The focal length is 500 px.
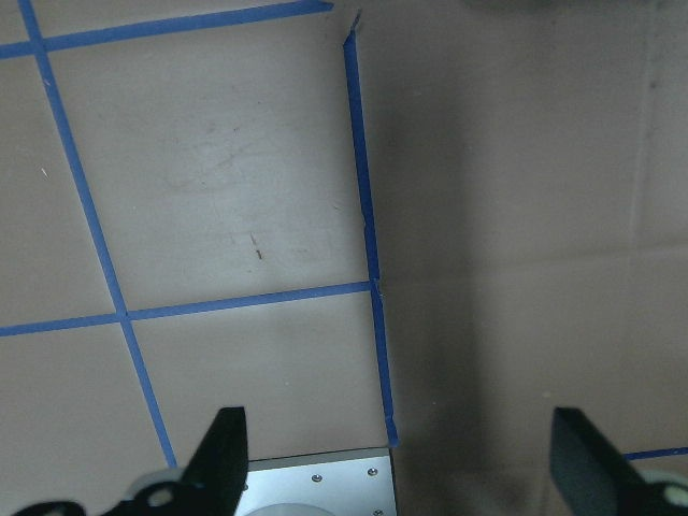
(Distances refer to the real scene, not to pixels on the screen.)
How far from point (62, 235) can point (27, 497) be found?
1.044ft

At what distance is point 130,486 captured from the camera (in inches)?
21.04

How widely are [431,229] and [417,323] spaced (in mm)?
94

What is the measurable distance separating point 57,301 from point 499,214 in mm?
413

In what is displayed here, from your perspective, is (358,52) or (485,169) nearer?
(358,52)

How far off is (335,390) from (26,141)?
0.356 metres

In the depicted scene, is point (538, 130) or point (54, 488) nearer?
point (538, 130)

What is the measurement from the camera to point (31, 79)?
393mm

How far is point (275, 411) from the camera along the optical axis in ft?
1.680

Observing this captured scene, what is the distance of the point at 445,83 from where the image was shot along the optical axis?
15.87 inches

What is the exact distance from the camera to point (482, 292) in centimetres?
47.1

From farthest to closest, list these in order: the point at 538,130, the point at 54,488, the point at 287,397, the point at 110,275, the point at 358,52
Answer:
1. the point at 54,488
2. the point at 287,397
3. the point at 110,275
4. the point at 538,130
5. the point at 358,52

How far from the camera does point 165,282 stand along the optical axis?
458mm

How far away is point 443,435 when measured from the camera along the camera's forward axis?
1.734 ft

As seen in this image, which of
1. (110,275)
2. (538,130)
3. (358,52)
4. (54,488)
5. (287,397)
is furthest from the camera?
(54,488)

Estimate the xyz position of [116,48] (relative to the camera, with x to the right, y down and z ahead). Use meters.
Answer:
(-0.179, -0.164, 0.387)

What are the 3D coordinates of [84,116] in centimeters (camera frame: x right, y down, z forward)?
(-21.3, -11.6, 40.4)

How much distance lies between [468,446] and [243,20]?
463 mm

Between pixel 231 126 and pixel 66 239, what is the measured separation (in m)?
0.182

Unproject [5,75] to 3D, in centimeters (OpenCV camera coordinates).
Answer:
(-26.9, -14.5, 39.1)

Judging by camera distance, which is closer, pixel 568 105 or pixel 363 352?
pixel 568 105

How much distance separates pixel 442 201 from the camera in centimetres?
43.8

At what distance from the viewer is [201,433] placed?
0.521m
